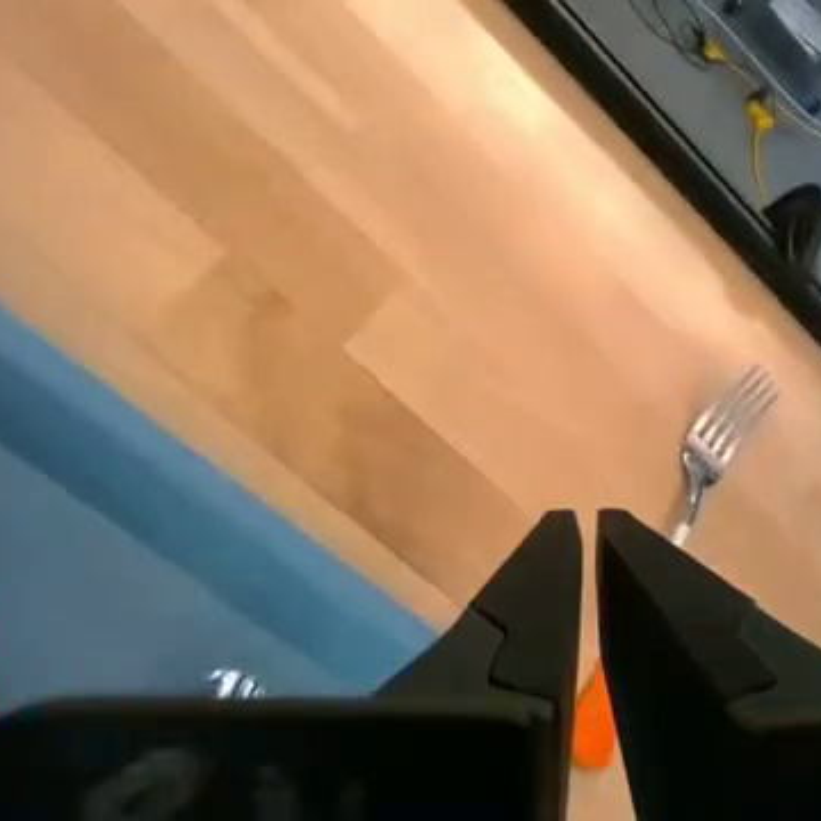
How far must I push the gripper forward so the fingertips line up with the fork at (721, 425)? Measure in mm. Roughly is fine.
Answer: 255 mm
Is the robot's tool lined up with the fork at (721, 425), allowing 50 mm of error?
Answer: No
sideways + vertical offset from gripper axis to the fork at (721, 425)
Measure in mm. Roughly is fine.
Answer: 93 mm right; 85 mm down
